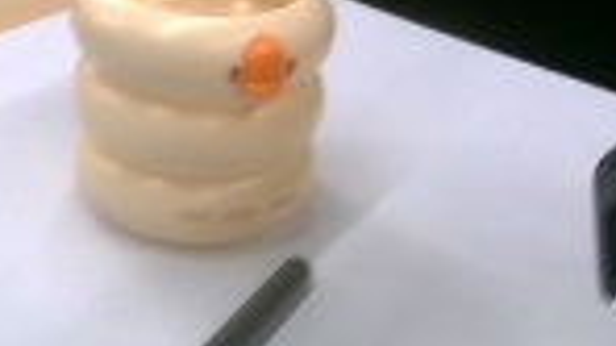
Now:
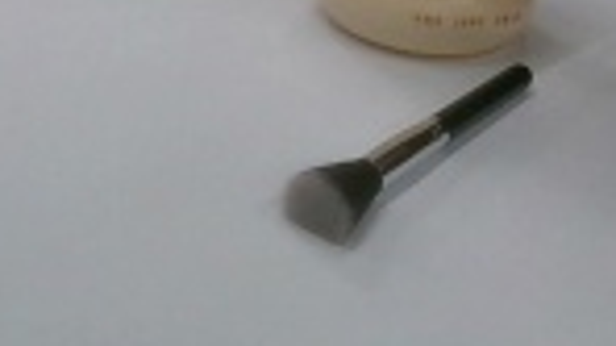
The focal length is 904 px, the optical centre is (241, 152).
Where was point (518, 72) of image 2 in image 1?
[293, 272]
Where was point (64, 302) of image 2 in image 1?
out of view
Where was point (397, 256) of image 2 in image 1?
out of view
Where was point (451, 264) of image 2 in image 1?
out of view
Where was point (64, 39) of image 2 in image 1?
out of view
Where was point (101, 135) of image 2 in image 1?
out of view
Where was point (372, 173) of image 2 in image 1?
out of view
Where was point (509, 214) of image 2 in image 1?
out of view
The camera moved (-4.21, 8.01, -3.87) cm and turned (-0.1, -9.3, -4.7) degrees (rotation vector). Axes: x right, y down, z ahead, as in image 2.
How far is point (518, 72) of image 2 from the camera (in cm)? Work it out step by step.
In image 1: (293, 272)
Lens distortion: small
Corrected for the turn = (293, 272) rotated by (0.1, 9.3, 4.7) degrees = (432, 283)
Shift in y = 283 - 72 = 211 px
Pixels from centre = 283 - 152 = 131 px
Depth = (focal length · move down - pixels from centre · move ahead) / shift = (904 · 8.01 - 131 · (-3.87)) / 211 = (7241.04 - (-506.97)) / 211 = 7748.01 / 211 = 36.7 cm
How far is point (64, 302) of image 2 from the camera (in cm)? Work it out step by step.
In image 1: out of view, so can't triangulate
Depth by eye ≈ 25.0 cm
